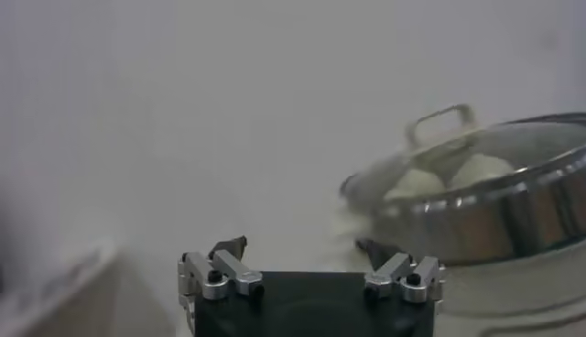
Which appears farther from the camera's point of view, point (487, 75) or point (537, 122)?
point (487, 75)

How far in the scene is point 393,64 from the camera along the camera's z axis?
2.258 feet

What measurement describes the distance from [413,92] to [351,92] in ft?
0.484

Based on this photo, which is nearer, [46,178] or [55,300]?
[55,300]

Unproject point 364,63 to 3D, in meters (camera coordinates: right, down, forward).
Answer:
(0.160, -0.241, 0.683)

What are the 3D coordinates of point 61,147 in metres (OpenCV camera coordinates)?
(-0.515, -0.048, 0.660)

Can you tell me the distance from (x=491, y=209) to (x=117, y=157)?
0.701 meters

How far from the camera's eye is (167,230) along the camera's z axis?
0.691 m

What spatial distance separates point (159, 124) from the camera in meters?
0.667

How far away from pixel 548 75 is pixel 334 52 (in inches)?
20.49

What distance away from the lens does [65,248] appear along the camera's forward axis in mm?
682

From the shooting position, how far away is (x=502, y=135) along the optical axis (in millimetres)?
450

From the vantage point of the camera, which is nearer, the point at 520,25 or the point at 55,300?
the point at 55,300

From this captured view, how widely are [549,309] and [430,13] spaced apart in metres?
0.640

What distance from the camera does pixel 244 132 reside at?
0.681 m

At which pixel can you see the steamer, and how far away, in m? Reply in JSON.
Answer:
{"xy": [499, 221], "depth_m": 0.262}

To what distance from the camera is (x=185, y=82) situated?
66.2 centimetres

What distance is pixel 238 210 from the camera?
69.7 cm
